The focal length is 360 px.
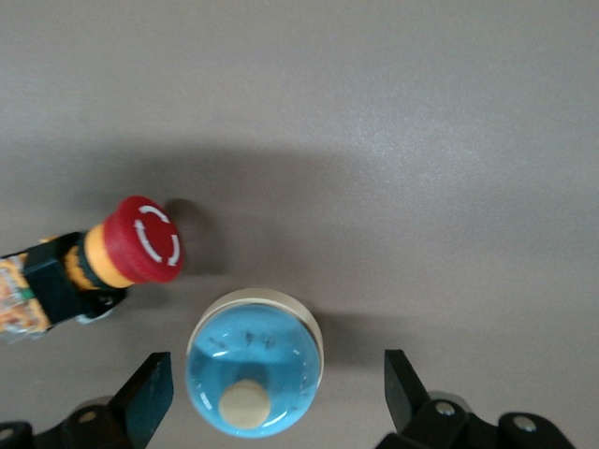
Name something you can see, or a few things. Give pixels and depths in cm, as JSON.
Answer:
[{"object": "bell", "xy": [255, 360], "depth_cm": 14.4}]

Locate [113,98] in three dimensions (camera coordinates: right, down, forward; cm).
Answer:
(-8.4, -5.7, 16.0)

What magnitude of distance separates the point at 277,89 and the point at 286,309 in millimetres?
97

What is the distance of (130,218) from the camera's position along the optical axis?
5.65 inches

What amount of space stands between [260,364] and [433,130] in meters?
0.124

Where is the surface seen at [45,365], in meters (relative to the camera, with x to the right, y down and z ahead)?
(-0.131, 0.072, 0.184)

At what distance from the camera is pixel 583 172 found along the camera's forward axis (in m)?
0.162

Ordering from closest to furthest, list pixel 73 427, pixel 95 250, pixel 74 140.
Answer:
pixel 73 427, pixel 95 250, pixel 74 140

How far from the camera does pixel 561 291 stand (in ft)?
0.565

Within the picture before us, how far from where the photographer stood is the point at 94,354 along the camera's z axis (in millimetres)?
182

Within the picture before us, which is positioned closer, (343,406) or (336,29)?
(336,29)

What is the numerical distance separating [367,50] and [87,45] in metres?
0.122

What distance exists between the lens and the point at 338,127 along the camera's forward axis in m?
0.161

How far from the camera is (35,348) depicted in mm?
182

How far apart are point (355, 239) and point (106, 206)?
118 mm

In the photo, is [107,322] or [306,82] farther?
[107,322]

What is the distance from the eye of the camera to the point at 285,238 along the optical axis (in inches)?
6.70

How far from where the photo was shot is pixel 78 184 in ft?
0.549
